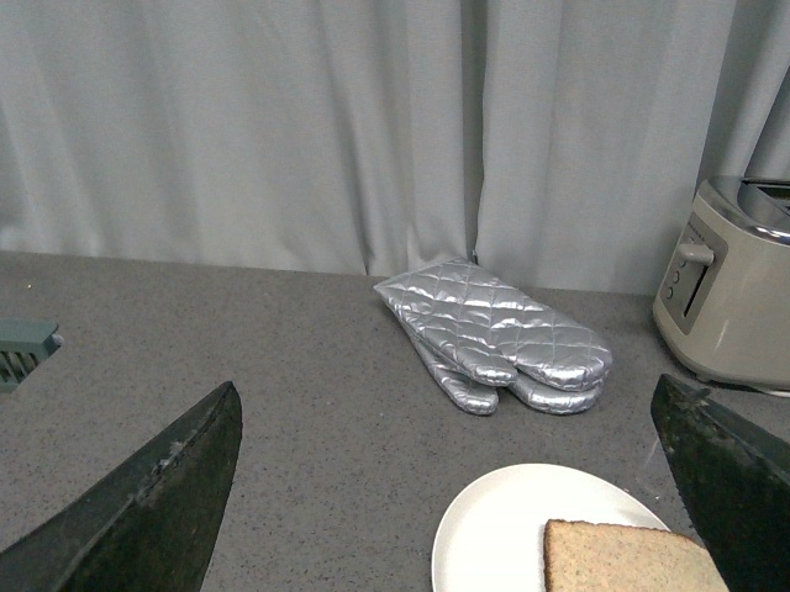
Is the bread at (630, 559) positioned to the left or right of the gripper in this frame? right
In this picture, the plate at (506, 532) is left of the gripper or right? right
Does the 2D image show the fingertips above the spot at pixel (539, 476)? yes
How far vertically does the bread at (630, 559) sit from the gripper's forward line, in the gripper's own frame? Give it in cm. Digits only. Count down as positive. 27
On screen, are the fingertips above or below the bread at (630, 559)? above
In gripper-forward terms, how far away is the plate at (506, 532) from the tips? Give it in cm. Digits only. 16
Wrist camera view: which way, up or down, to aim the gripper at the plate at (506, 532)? down
